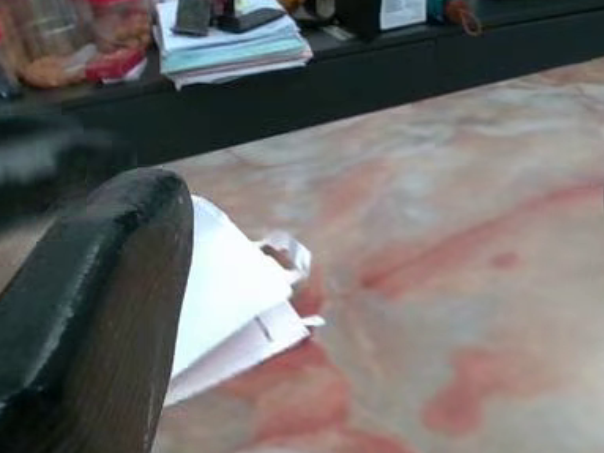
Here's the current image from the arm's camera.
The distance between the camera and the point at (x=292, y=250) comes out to 0.283 m.
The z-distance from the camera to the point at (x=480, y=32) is 0.971 m.
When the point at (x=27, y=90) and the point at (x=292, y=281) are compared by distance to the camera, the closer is the point at (x=292, y=281).
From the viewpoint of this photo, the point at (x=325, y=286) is 0.264 m away.
